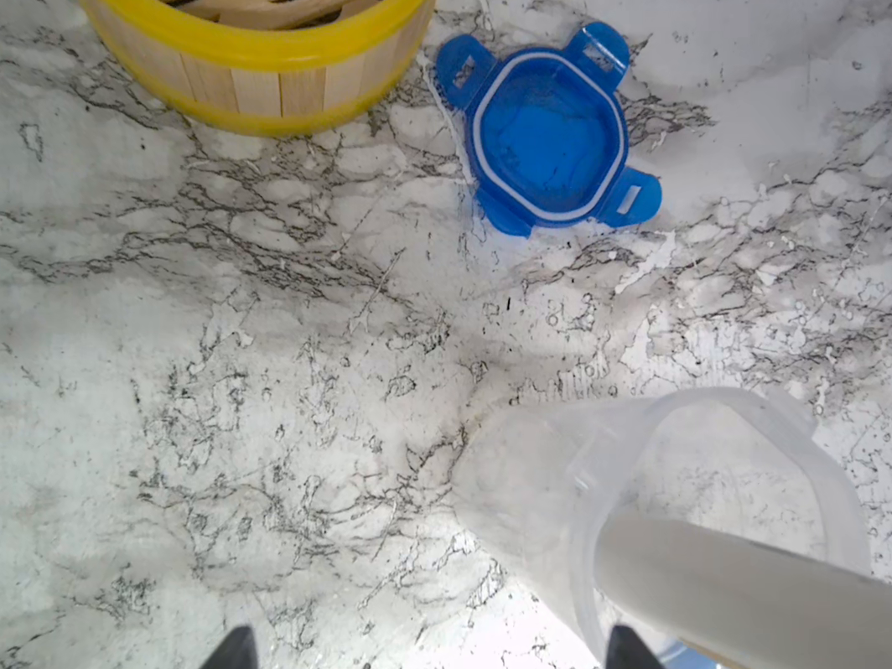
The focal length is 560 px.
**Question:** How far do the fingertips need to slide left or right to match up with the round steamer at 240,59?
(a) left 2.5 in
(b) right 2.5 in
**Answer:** a

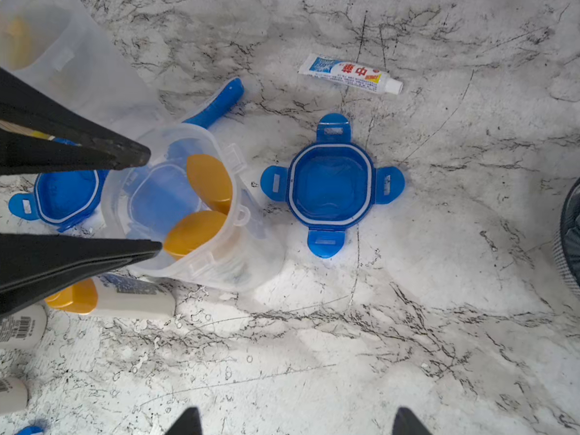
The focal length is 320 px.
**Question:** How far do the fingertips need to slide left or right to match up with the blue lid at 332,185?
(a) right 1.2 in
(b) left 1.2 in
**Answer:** a

